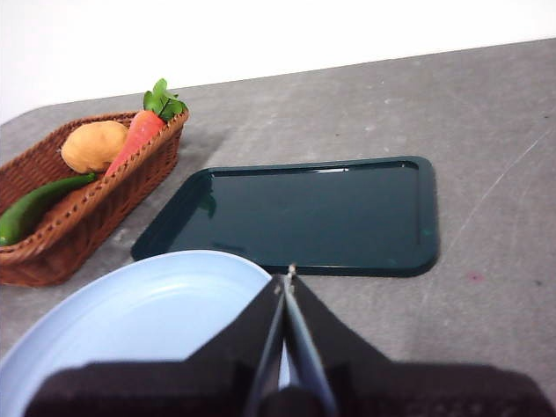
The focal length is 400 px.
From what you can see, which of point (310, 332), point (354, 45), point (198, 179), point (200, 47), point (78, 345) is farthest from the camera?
point (200, 47)

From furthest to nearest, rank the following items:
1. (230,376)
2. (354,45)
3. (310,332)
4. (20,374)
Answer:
(354,45)
(20,374)
(310,332)
(230,376)

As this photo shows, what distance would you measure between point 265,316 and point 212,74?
2.462 ft

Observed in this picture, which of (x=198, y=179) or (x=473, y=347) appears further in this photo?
(x=198, y=179)

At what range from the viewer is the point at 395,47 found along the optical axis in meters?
0.67

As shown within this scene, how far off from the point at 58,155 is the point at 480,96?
1.758 ft

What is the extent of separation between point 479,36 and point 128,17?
2.027 ft

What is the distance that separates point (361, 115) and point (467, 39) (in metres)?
0.27

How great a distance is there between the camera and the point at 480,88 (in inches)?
19.97

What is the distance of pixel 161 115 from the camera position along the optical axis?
47.7cm

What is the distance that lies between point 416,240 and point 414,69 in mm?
412

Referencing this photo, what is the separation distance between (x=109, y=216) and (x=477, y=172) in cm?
35.1

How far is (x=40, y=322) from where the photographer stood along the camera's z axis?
0.924ft

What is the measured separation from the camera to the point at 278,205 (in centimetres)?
38.4

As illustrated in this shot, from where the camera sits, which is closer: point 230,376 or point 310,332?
point 230,376

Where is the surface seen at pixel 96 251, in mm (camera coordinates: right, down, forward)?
(-178, 42, 393)

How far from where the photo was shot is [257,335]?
89 millimetres

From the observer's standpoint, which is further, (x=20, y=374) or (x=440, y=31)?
(x=440, y=31)

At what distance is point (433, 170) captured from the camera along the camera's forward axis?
0.37 m

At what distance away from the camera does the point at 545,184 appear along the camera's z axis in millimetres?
327

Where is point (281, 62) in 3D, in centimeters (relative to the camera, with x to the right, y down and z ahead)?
(0.7, -26.8, 73.1)

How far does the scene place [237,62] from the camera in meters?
0.75

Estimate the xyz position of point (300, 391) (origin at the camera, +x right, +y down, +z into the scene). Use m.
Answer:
(0.004, 0.036, 0.079)
